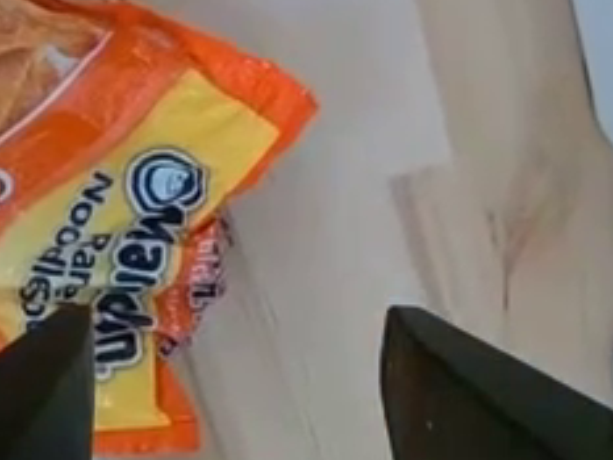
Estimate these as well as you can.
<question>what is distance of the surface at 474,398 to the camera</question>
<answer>8.3 centimetres.</answer>
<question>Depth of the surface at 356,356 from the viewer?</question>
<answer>28.4 centimetres.</answer>
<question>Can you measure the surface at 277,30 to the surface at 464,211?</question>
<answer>8.2 centimetres.</answer>
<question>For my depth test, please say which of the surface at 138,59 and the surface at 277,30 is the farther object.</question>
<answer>The surface at 277,30.</answer>
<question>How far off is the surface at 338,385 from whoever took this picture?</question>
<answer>28.6 centimetres.</answer>
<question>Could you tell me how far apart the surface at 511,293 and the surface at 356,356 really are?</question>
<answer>5.4 centimetres.</answer>
